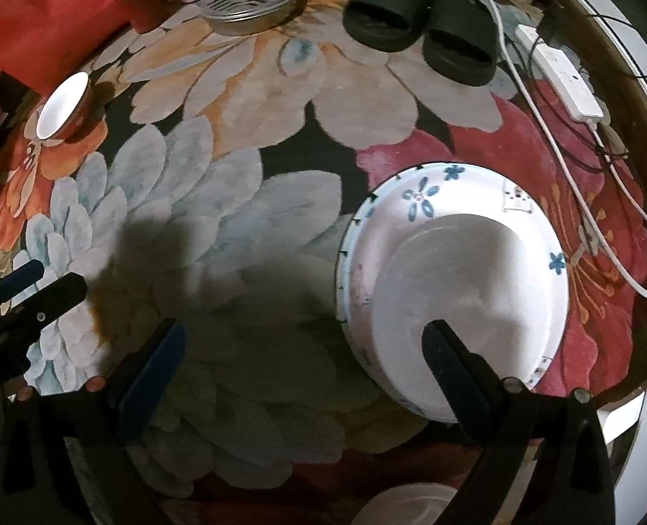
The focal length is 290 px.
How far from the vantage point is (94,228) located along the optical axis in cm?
24.9

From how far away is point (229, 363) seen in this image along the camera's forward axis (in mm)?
229

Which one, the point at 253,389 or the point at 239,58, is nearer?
the point at 253,389

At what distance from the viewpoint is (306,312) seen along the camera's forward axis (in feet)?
0.772

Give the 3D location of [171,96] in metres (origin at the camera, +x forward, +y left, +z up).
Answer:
(0.270, 0.179, 0.198)

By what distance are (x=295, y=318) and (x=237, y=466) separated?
0.515 feet

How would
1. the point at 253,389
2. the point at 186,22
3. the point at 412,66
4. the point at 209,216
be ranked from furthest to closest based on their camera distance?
1. the point at 186,22
2. the point at 412,66
3. the point at 209,216
4. the point at 253,389

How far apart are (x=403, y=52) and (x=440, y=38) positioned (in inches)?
2.03

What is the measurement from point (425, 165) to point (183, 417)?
0.976 ft

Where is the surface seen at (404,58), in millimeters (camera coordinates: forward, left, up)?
(272, -102, 239)

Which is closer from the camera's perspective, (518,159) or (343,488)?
(343,488)

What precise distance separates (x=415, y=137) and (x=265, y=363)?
0.250 meters

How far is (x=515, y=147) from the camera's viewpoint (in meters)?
0.255

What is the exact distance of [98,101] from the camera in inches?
10.85

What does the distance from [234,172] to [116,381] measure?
0.225 m

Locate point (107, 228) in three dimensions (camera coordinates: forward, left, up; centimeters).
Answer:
(24.9, 23.2, 3.4)

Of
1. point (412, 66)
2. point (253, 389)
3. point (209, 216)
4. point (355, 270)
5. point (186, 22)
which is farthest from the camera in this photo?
point (186, 22)

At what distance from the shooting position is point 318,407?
22.2 cm

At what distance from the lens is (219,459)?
0.702 ft

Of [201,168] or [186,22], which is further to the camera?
[186,22]

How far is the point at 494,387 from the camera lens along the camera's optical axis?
0.236 feet

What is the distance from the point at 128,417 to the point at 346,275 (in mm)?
154

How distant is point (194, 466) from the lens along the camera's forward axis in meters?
0.212
